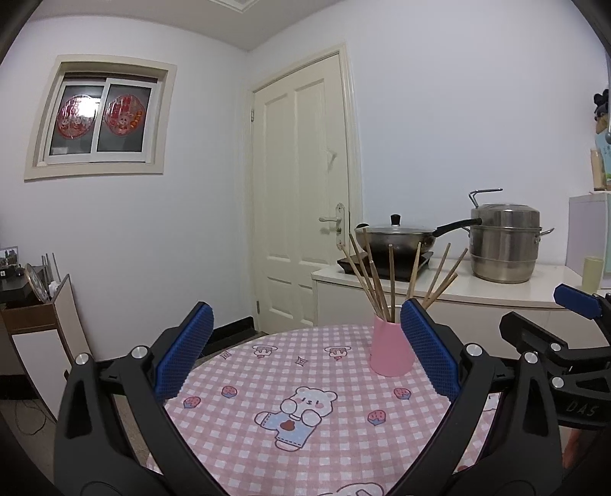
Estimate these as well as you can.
The cup at pixel x=391, y=348: less than 0.5 m from camera? Yes or no?
yes
How far is the chopsticks at pixel x=375, y=274 from where the picture was taken, in meters?
0.36
If I'm looking through this camera, how far away is pixel x=147, y=245, in meters?
1.25
